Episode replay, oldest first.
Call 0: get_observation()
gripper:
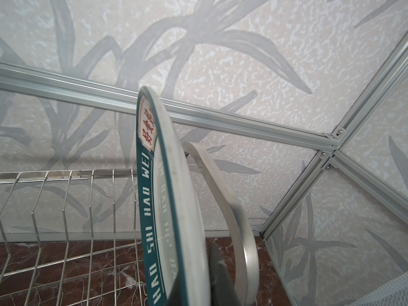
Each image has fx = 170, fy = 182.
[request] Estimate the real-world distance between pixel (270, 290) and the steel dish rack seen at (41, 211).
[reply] Approx. 646 millimeters
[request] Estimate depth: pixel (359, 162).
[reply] Approx. 428 millimeters
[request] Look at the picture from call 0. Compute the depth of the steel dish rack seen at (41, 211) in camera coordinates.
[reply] Approx. 415 millimeters
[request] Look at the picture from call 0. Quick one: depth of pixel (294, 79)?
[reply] Approx. 368 millimeters
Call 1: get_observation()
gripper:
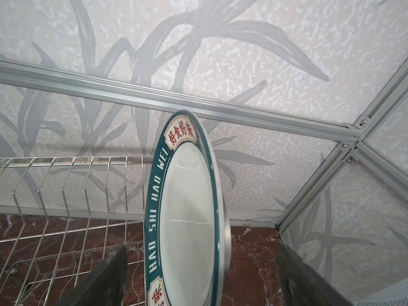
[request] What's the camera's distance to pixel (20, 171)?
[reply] Approx. 436 millimeters
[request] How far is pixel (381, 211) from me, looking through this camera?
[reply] Approx. 388 millimeters
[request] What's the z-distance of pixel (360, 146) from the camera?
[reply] Approx. 415 millimeters
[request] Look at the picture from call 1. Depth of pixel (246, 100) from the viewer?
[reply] Approx. 383 millimeters
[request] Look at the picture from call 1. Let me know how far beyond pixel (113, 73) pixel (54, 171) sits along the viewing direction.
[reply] Approx. 119 millimeters
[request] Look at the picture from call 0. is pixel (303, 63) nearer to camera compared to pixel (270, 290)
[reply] Yes
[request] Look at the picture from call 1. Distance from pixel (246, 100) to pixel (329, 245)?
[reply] Approx. 449 millimeters
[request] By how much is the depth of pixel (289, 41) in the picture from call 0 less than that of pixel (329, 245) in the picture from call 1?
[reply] 166 millimeters
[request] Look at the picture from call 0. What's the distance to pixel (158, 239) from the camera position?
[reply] Approx. 175 millimeters
